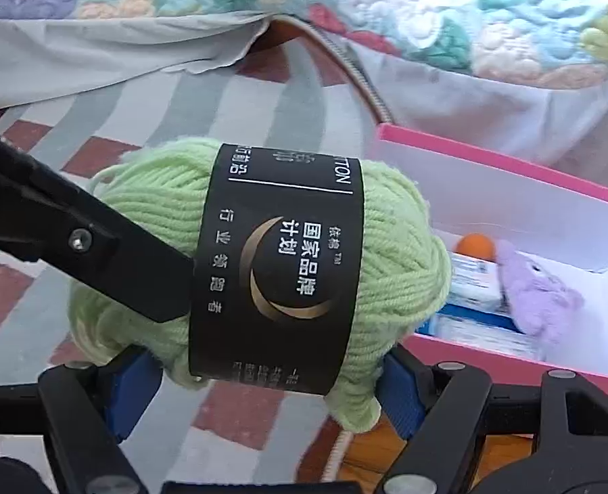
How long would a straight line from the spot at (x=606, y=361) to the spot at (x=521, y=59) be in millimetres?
285 mm
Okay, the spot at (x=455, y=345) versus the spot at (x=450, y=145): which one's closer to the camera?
the spot at (x=455, y=345)
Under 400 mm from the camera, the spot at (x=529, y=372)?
yes
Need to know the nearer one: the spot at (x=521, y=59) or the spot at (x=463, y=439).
the spot at (x=463, y=439)
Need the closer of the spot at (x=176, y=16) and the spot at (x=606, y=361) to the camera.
the spot at (x=606, y=361)
